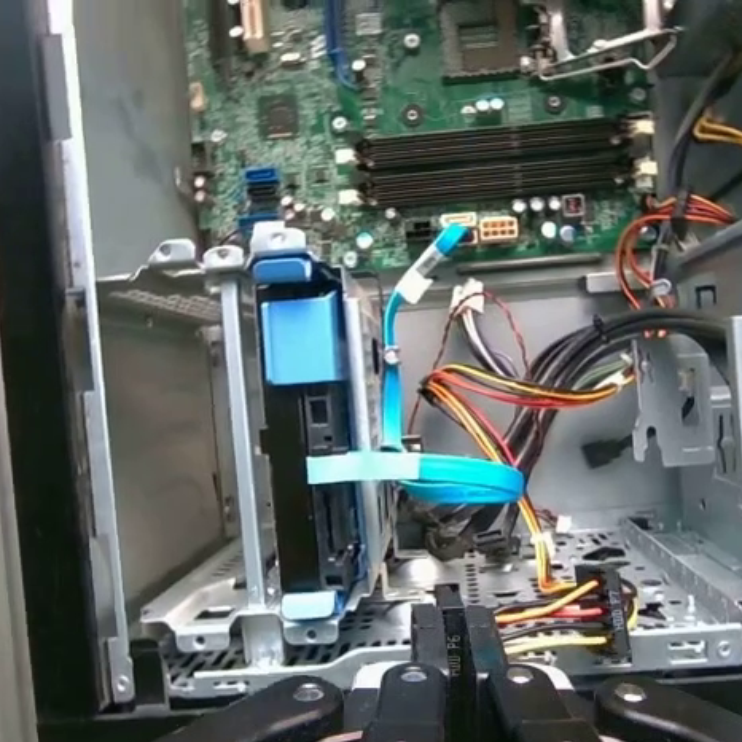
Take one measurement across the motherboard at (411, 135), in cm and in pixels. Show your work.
Physical size ≈ 23.7 cm
Edges: (195, 135), (645, 135)
Size in pixels = 645 - 195 = 450 px
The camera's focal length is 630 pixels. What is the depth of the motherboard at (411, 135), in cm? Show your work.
Distance = focal length · physical size / size in pixels = 630 · 23.7 / 450 = 33.2 cm
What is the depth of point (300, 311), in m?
0.197
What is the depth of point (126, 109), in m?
0.276
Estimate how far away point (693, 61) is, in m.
0.325
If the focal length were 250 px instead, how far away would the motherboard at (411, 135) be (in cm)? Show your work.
Distance = focal length · physical size / size in pixels = 250 · 23.7 / 450 = 13.2 cm
